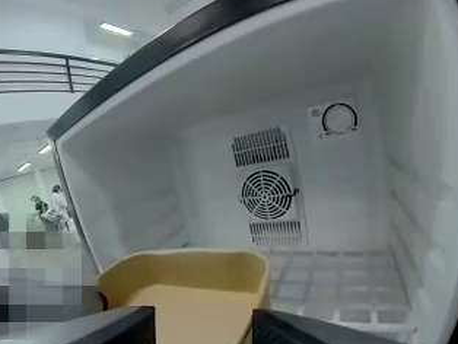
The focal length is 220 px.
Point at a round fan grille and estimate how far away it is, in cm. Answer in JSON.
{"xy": [272, 191], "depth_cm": 32.6}
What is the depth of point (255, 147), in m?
0.331
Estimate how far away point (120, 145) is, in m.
0.326
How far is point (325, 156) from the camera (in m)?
0.278
